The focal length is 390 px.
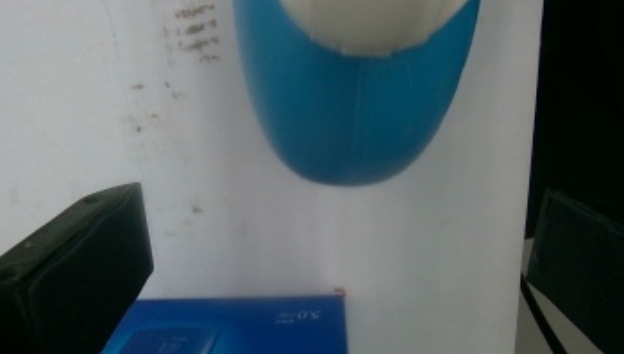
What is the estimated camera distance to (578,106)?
1.274 ft

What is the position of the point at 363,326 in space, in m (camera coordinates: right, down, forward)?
(0.044, 0.127, 0.329)

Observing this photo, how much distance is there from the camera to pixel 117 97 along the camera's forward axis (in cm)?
28.9

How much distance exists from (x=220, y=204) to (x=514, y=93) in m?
0.232

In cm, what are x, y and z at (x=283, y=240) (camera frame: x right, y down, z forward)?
(-2.3, 5.1, 31.3)

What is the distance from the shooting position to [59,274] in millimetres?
62

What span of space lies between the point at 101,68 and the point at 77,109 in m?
0.038

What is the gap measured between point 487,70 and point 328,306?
21.1cm

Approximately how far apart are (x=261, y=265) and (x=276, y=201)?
0.189ft

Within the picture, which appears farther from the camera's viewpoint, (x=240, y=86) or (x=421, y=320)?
(x=421, y=320)

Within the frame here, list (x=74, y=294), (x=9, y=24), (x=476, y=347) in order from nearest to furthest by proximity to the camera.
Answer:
(x=74, y=294) < (x=9, y=24) < (x=476, y=347)

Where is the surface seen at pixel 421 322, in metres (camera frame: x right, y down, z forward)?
(0.091, 0.123, 0.326)

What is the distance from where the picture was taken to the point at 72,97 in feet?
0.953

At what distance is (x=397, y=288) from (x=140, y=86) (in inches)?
10.11

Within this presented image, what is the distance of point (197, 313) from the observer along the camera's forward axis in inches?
12.00

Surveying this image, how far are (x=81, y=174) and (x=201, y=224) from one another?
4.09 inches

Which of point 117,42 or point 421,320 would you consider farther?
point 421,320

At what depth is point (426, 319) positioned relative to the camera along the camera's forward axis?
326mm

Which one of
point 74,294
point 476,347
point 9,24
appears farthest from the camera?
point 476,347

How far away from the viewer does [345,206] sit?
11.96 inches

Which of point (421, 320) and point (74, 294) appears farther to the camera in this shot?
point (421, 320)

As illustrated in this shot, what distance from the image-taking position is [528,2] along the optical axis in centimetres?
26.6

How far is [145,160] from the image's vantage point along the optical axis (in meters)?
0.300
